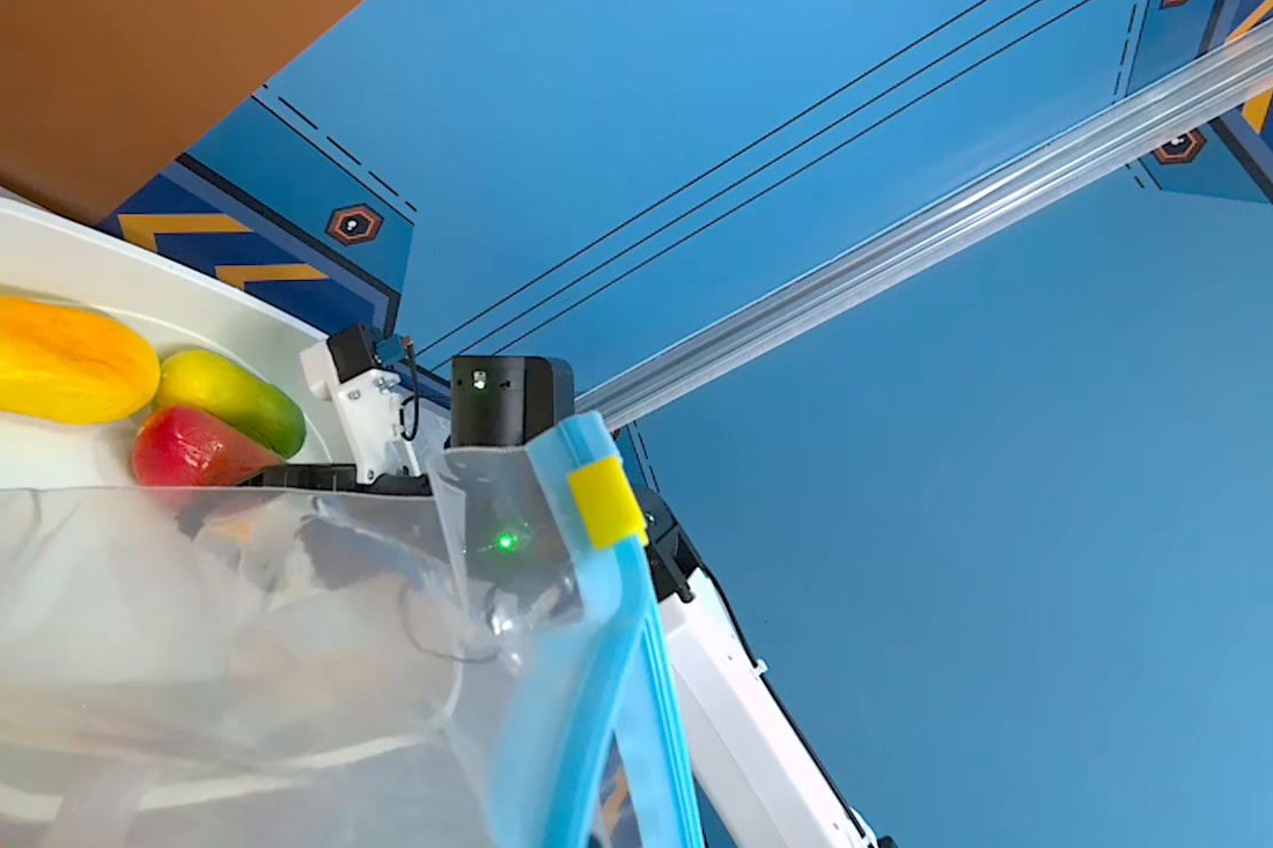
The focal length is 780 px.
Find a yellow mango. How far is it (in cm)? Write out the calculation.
Pixel: (14, 354)
Opposite edges: (26, 414), (46, 305)
Size in pixels = sqrt((46 - 26)^2 + (414 - 305)^2) = 111 px
True size: about 5.6 cm
Distance = focal length * true size / size in pixels = 780 * 5.6 / 111 = 39.4 cm
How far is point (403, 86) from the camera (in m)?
0.54
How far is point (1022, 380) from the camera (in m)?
0.81
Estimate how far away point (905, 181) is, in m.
0.80
